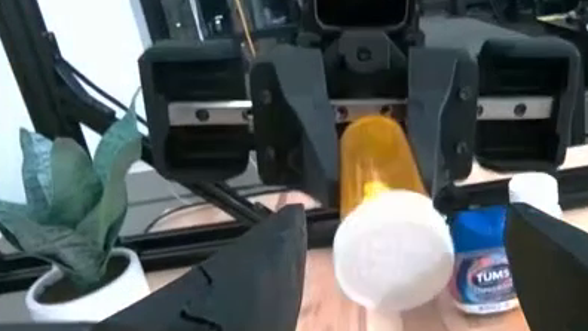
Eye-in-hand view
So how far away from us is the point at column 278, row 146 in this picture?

20.0 cm

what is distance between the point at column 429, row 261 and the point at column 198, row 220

61.3 cm

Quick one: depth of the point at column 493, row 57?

19.1 cm

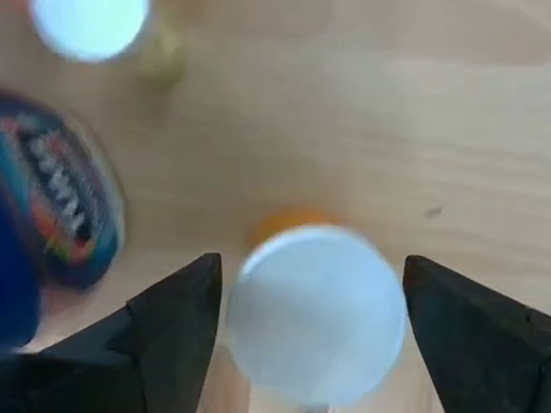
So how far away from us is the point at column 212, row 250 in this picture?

17.2 cm

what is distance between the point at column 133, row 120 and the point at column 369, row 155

9.5 cm

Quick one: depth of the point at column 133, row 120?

16.2 cm

